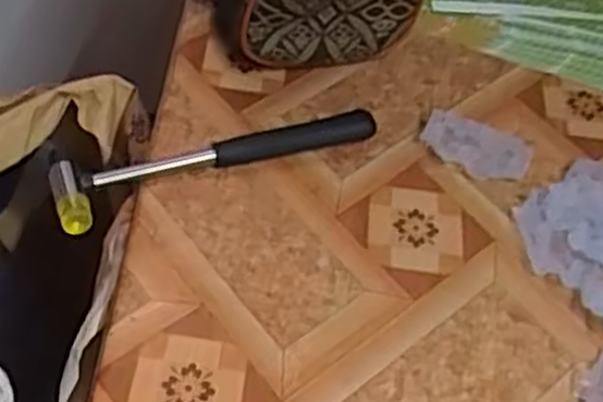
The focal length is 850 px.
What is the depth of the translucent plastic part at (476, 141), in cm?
55.4
